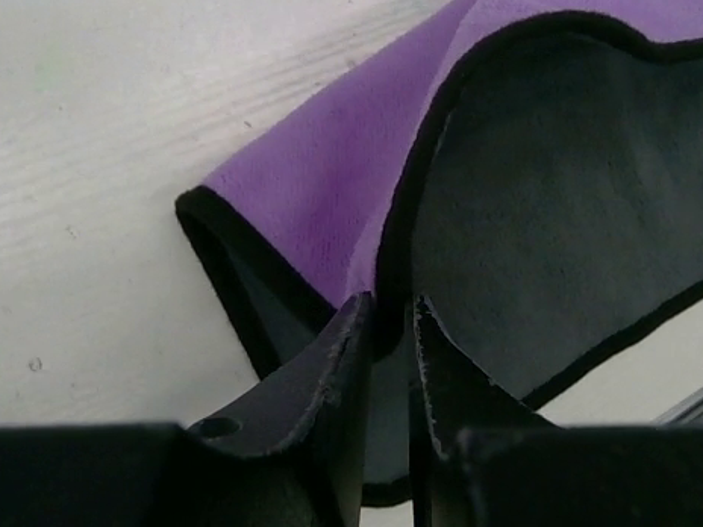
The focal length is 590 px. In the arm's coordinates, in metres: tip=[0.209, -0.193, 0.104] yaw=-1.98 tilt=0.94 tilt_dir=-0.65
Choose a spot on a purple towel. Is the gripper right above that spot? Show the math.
Purple towel: pixel (631, 226)
Spot straight below the gripper: (390, 302)
Offset right in the picture ≈ 0.149 m
Offset up in the picture ≈ 0.023 m
Picture right, in the arm's axes = (cos(yaw), sin(yaw)) = (cos(-1.98), sin(-1.98)) = (-0.398, -0.917)
Picture up, in the arm's axes = (-sin(yaw), cos(yaw)) = (0.917, -0.398)
Move = offset right × picture right + offset up × picture up = 0.149 × (-0.398, -0.917) + 0.023 × (0.917, -0.398) = (-0.038, -0.146) m
New position = tip + move = (0.209, -0.193) + (-0.038, -0.146) = (0.171, -0.339) m
Length of the move = √((-0.038)² + (-0.146)²) = 0.151 m
Lined up (within 0.02 m)? 0.151 ≥ 0.02, so no
